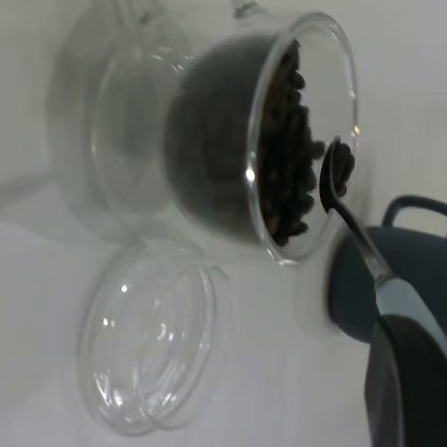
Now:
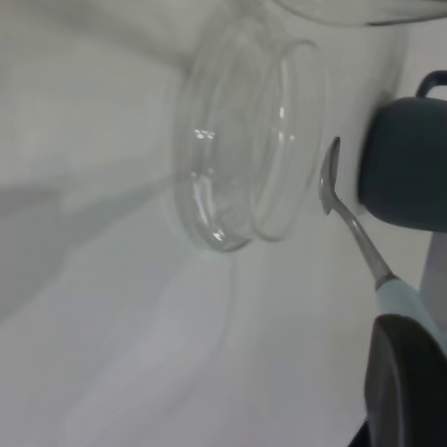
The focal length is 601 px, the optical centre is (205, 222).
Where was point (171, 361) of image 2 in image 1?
out of view
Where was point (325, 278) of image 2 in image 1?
[297, 405]
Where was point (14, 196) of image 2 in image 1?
out of view
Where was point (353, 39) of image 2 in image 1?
hidden
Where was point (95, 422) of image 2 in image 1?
out of view
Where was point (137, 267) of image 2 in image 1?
out of view
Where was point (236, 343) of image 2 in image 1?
out of view
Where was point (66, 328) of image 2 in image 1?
out of view
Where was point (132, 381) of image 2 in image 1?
out of view
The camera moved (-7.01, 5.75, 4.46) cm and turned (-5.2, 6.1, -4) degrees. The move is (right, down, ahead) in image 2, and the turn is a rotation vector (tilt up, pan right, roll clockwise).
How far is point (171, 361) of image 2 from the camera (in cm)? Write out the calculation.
Match in image 1: out of view, so can't triangulate
Estimated depth: about 23.4 cm
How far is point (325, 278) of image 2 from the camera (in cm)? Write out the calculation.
Match in image 1: (297, 405)
Lens distortion: small
Without the rotation = (297, 405) rotated by (5.2, -6.1, 4) degrees = (220, 349)
Shift in x = 220 - 325 = -105 px
Pixels from centre = 220 - 205 = 15 px
Depth = (focal length * move right - pixels from centre * move ahead) / shift = (601 * (-7.01) - 15 * 4.46) / (-105) = (-4213.01 - 66.9) / (-105) = -4279.91 / (-105) = 40.8 cm
